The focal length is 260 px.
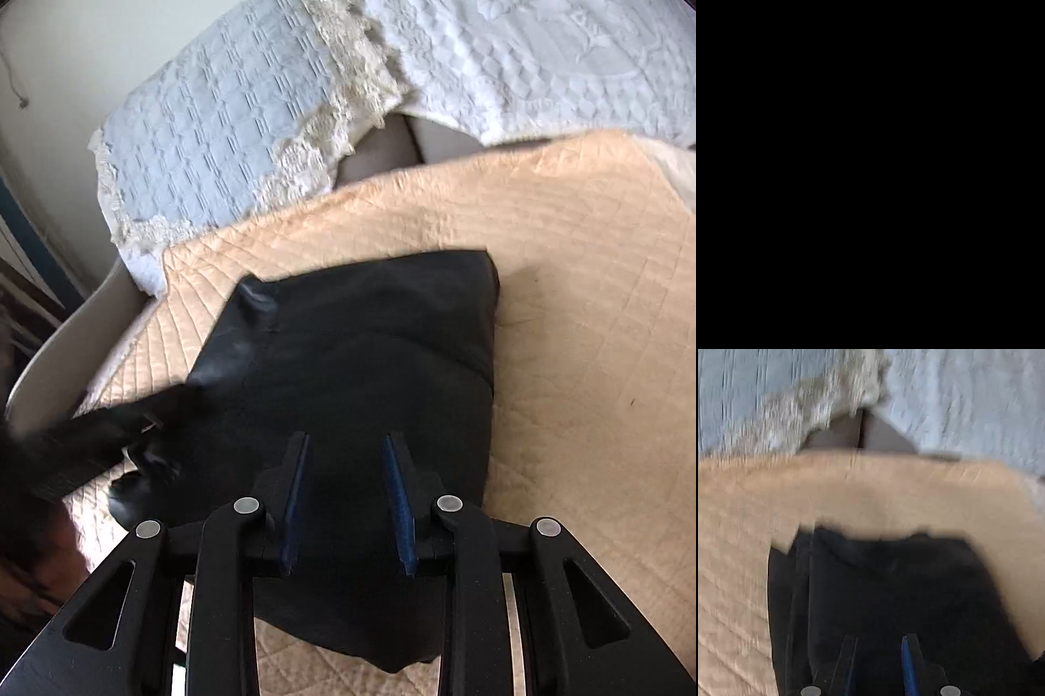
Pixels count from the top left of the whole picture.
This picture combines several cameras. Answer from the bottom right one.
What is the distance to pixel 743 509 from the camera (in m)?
0.367

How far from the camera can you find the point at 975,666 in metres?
0.139

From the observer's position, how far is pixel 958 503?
0.479 metres

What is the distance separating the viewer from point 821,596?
0.166 meters

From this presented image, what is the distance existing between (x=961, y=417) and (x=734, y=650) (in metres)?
0.594

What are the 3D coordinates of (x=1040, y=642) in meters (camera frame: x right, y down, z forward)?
(0.193, 0.126, 0.227)

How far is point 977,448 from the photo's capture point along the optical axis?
1.857 feet

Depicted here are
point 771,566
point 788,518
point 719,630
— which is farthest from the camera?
point 788,518

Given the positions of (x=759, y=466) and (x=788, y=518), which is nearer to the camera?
(x=788, y=518)

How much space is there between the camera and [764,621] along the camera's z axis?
0.699 feet

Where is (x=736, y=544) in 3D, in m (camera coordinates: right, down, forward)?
(-0.173, 0.022, 0.302)

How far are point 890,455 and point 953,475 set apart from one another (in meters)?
0.142

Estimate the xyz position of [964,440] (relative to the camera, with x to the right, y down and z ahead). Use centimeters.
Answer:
(20.6, -19.4, 55.1)

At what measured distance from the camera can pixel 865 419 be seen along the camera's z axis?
53.3 centimetres

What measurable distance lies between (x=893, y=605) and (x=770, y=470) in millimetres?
367

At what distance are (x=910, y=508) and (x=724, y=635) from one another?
0.348 metres

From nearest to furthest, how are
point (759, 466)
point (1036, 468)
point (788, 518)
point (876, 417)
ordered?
point (788, 518) < point (759, 466) < point (876, 417) < point (1036, 468)

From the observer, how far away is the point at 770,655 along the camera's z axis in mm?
185

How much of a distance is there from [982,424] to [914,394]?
18.3cm

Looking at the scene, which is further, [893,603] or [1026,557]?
[1026,557]

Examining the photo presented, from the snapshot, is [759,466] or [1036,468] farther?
[1036,468]

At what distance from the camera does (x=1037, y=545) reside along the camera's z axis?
40.1 centimetres

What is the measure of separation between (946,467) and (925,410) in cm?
13.5
